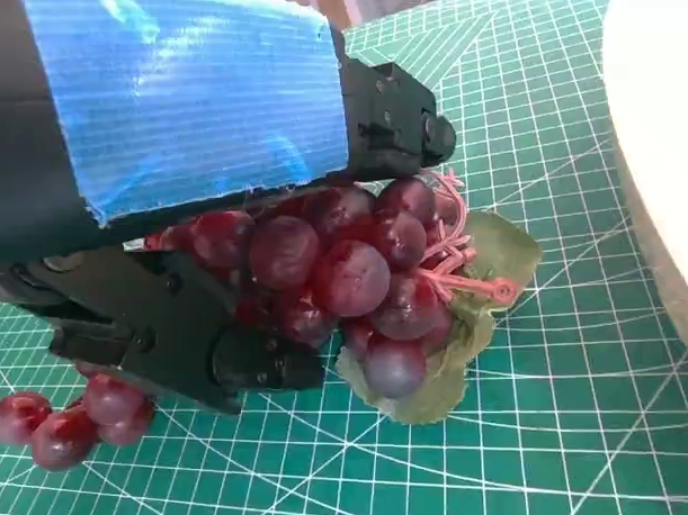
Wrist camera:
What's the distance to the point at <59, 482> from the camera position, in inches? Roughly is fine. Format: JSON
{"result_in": 6}
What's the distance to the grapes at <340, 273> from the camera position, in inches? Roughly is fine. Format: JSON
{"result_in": 4}
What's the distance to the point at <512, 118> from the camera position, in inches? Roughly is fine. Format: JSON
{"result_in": 8}
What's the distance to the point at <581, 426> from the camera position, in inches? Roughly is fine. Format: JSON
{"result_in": 4}
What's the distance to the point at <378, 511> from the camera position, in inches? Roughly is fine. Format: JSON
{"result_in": 4}
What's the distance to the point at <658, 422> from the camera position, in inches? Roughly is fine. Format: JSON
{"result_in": 4}
